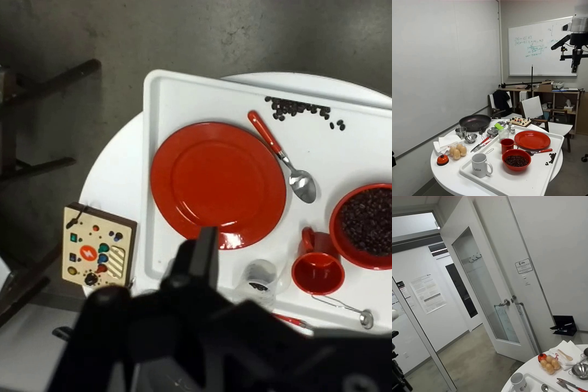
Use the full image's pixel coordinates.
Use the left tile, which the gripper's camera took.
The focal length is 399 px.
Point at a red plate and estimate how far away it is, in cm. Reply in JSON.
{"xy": [217, 180], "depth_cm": 73.3}
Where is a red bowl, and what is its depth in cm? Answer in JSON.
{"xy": [374, 261], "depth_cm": 70.0}
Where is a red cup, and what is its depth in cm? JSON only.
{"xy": [319, 275], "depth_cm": 72.5}
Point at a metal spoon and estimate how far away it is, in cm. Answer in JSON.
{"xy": [304, 186], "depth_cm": 70.6}
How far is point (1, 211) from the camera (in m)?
1.975
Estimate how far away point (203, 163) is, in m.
0.717
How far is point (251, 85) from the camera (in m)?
0.659
